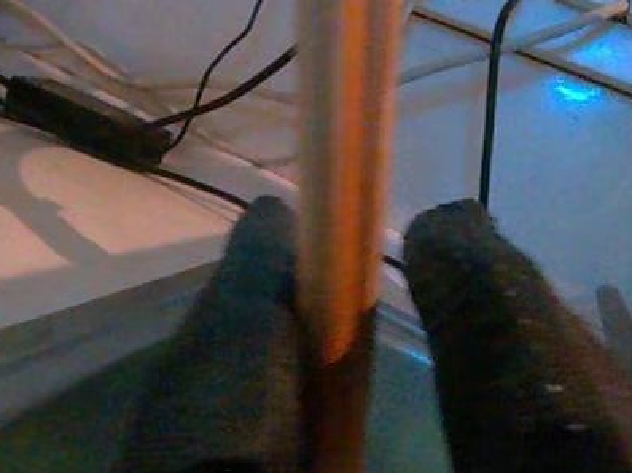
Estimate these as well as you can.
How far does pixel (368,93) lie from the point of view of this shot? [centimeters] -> 7.1 cm
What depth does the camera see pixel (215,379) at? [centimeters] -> 6.4 cm
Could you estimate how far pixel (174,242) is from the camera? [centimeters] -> 41.0 cm
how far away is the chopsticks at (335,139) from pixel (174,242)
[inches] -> 13.9 in
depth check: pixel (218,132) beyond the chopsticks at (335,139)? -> Yes
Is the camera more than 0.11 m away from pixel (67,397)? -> Yes
